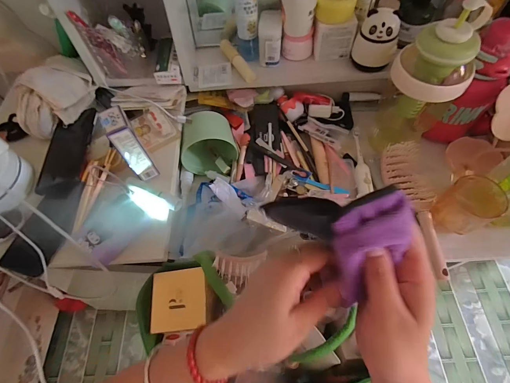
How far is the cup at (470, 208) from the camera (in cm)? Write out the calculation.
Endpoints: (432, 204), (509, 204)
Actual size ≈ 12.6 cm
Size in the image = 509 - 432 = 77 px
Focal length ≈ 270 px
Depth = focal length * actual size / size in the image = 270 * 12.6 / 77 = 44.2 cm
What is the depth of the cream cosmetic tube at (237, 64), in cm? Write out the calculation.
Endpoints: (221, 40), (253, 81)
Actual size ≈ 10.4 cm
Size in the image = sqrt((253 - 221)^2 + (81 - 40)^2) = 52 px
Depth = focal length * actual size / size in the image = 270 * 10.4 / 52 = 54.0 cm
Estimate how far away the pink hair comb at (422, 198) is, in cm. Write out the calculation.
Endpoints: (394, 143), (442, 280)
Actual size ≈ 25.1 cm
Size in the image = sqrt((442 - 394)^2 + (280 - 143)^2) = 145 px
Depth = focal length * actual size / size in the image = 270 * 25.1 / 145 = 46.7 cm
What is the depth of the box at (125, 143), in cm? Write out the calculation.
Endpoints: (106, 109), (147, 180)
Actual size ≈ 11.8 cm
Size in the image = sqrt((147 - 106)^2 + (180 - 109)^2) = 82 px
Depth = focal length * actual size / size in the image = 270 * 11.8 / 82 = 38.9 cm
